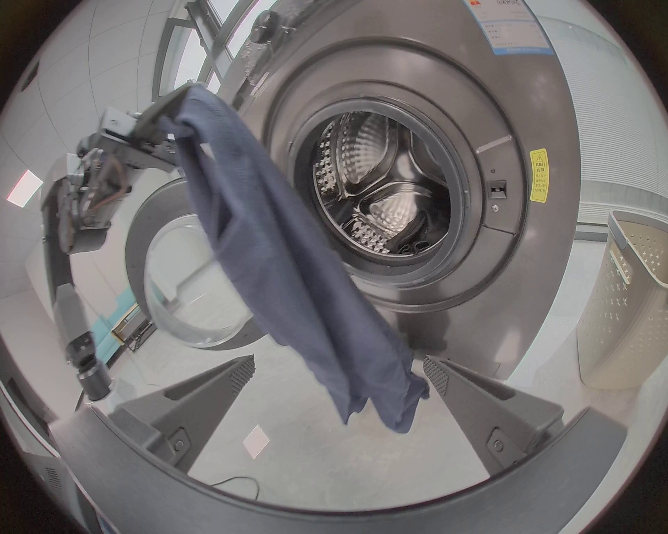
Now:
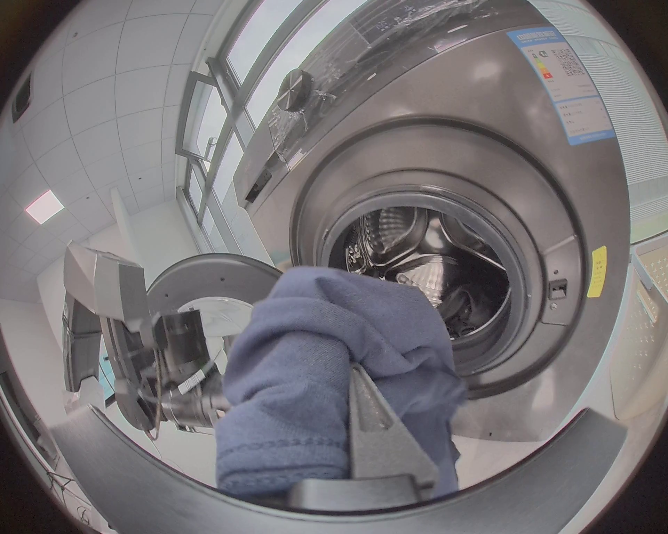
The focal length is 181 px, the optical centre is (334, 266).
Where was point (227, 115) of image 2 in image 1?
[206, 55]
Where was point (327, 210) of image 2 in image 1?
[291, 125]
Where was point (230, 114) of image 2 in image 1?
[210, 54]
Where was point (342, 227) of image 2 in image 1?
[302, 137]
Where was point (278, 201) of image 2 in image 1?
[249, 122]
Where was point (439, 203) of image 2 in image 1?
[381, 107]
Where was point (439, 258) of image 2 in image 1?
[409, 187]
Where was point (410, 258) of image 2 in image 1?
[382, 187]
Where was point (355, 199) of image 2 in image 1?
[313, 112]
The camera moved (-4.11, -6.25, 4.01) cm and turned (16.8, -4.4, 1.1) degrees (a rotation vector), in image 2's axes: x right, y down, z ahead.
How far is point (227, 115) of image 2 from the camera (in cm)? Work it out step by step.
Same point in image 1: (206, 55)
Lens distortion: too large to triangulate
Estimated depth ≈ 116.0 cm
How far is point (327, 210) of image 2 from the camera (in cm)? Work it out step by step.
Same point in image 1: (291, 125)
Lens distortion: too large to triangulate
Estimated depth ≈ 26.1 cm
